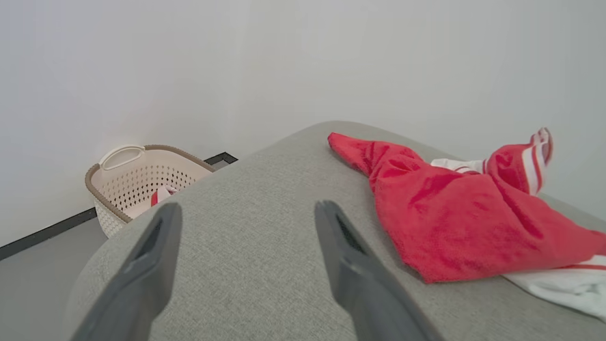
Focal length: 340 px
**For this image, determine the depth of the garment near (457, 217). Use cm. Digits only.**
29.6

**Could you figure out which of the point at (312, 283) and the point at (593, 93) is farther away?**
point at (593, 93)

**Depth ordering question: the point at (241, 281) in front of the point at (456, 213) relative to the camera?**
Yes

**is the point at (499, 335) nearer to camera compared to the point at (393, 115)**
Yes

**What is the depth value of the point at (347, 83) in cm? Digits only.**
77.0

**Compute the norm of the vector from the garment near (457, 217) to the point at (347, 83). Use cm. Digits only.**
52.8

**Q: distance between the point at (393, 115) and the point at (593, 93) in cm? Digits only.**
31.2

